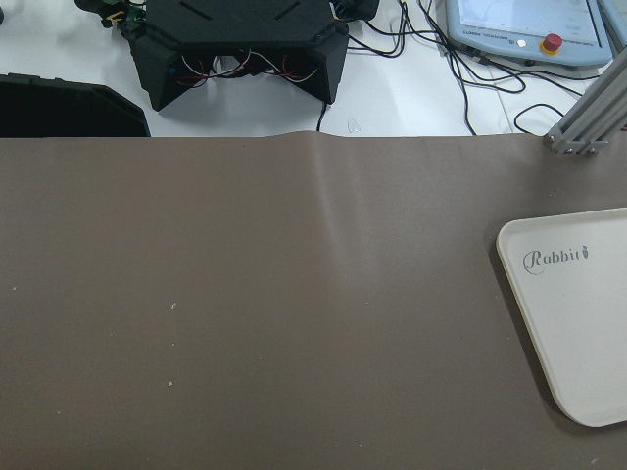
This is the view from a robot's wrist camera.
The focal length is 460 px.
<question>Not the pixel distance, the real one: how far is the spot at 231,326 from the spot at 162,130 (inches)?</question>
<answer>13.7 inches.</answer>
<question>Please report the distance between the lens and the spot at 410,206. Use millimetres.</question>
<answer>520 millimetres.</answer>
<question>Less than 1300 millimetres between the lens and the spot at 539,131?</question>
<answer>Yes.</answer>
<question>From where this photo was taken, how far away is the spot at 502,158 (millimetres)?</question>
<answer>567 millimetres.</answer>
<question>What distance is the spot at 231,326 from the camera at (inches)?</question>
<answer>17.1 inches.</answer>
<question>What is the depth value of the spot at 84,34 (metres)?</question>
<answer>0.711 metres.</answer>
